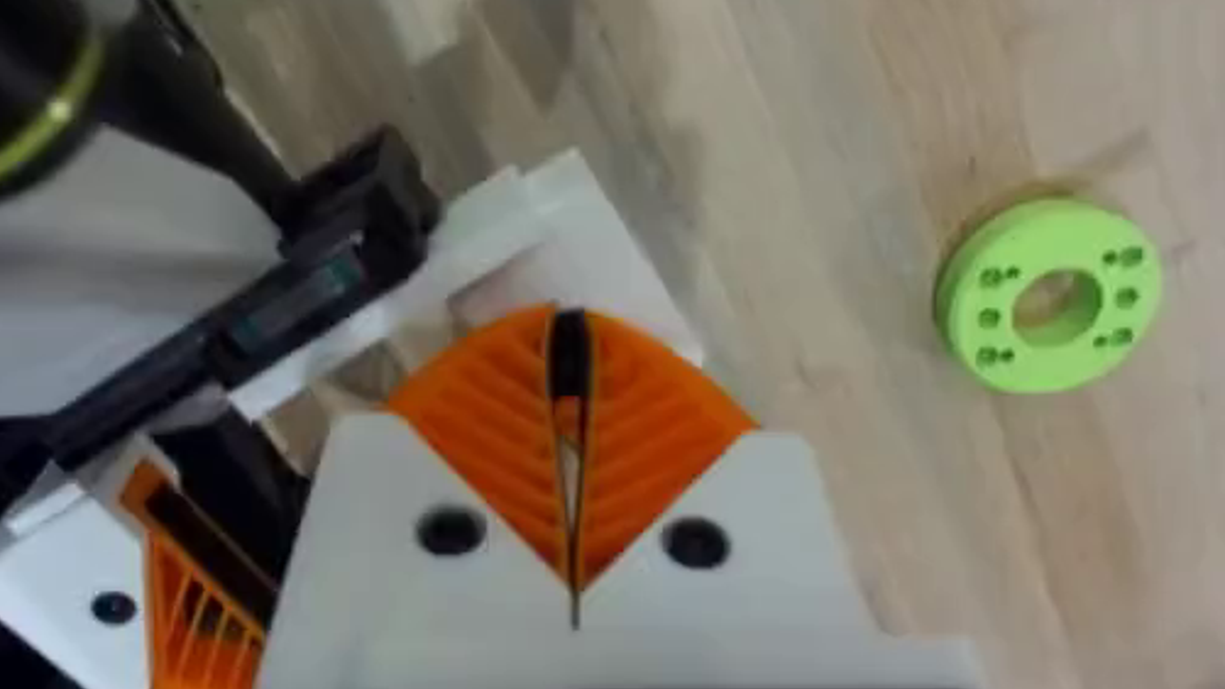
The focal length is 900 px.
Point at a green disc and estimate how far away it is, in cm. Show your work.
Location: (1047, 287)
Opposite edges: (973, 371), (1123, 221)
Span in pixels = √((1123 − 973)² + (371 − 221)²) = 212 px
Physical span ≈ 8.6 cm
Depth = focal length × physical span ÷ span in pixels = 900 × 8.6 ÷ 212 = 36.5 cm
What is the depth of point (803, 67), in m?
0.355
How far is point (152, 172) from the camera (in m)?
0.147
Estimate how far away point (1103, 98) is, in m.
0.364
